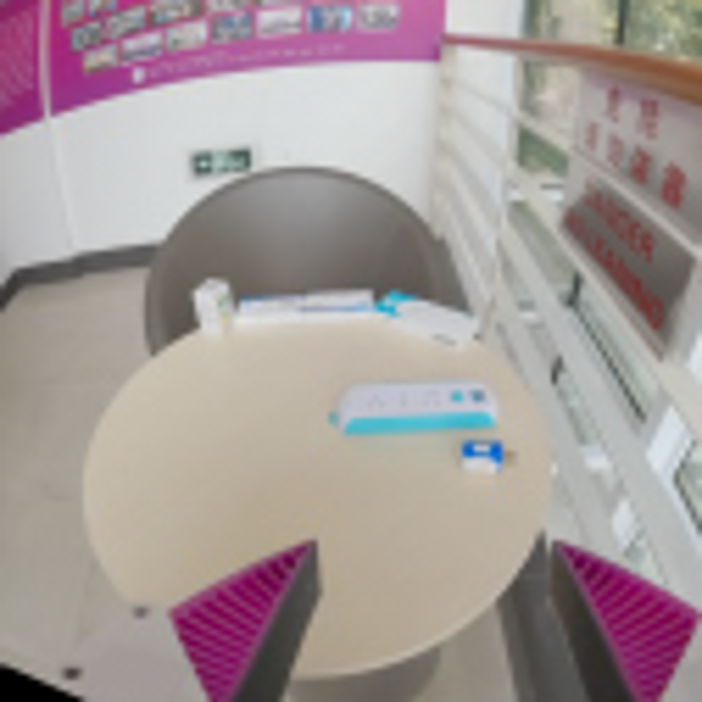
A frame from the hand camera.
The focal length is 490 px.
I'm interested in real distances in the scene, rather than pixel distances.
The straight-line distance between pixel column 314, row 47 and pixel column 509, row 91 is 98 cm.
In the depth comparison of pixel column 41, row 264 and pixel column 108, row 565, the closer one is pixel column 108, row 565.
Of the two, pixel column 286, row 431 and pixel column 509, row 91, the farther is pixel column 509, row 91.
